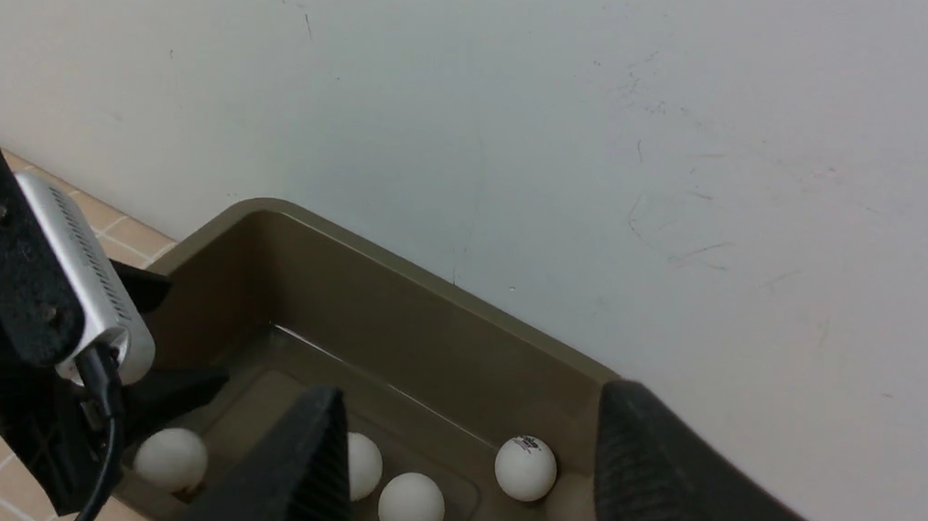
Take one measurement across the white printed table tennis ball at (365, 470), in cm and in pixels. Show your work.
Actual size ≈ 3.5 cm
Edge pixels: (365, 436), (365, 496)
Apparent size = 496 − 436 = 60 px
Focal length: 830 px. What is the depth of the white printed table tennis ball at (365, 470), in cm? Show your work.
Depth = focal length × actual size / apparent size = 830 × 3.5 / 60 = 48.4 cm
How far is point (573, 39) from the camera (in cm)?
42.6
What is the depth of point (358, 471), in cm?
50.0
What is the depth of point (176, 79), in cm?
56.9
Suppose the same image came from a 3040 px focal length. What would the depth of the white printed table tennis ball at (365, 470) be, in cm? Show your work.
Depth = focal length × actual size / apparent size = 3040 × 3.5 / 60 = 177.3 cm
